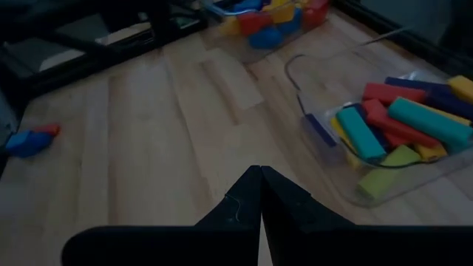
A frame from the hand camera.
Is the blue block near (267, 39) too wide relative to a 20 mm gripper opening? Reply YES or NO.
YES

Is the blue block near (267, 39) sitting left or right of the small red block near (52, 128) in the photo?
right

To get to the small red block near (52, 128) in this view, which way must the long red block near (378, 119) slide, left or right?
left

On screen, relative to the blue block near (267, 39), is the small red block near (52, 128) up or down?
down

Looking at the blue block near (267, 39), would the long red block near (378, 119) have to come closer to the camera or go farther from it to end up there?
farther

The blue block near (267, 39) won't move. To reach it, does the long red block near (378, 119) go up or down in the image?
up

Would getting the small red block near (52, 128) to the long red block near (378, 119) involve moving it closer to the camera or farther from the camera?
closer

